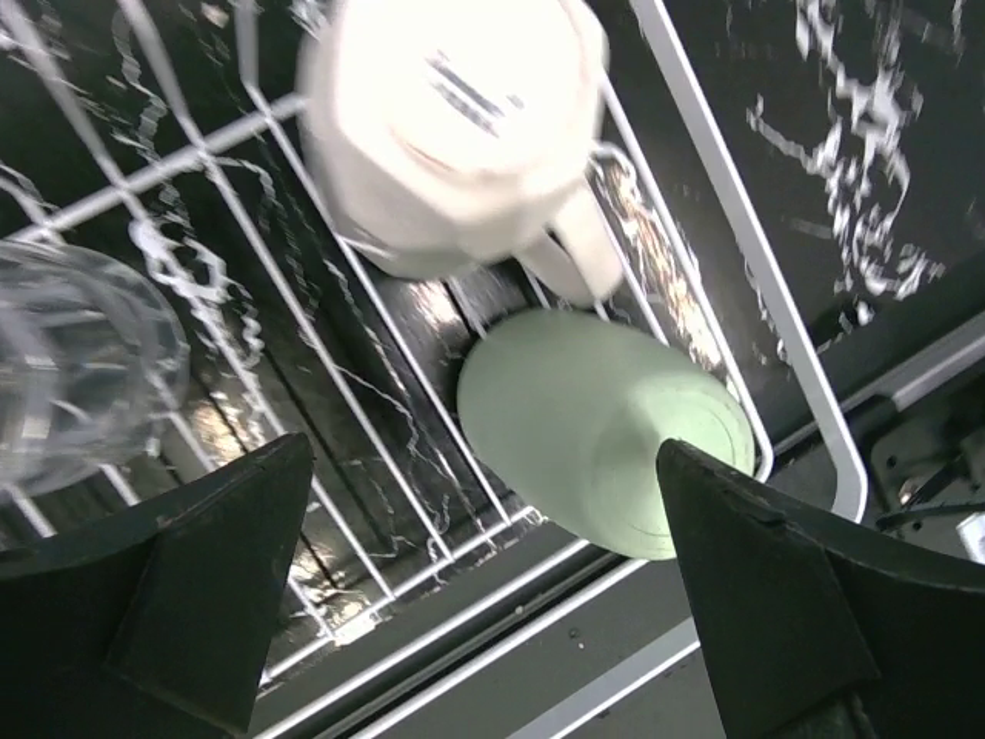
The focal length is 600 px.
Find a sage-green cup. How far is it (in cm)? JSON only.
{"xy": [601, 447], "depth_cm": 15.4}
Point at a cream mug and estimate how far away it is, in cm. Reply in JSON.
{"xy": [454, 125], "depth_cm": 12.9}
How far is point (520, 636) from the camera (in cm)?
28.8
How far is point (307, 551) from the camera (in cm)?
26.4
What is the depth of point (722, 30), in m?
0.274
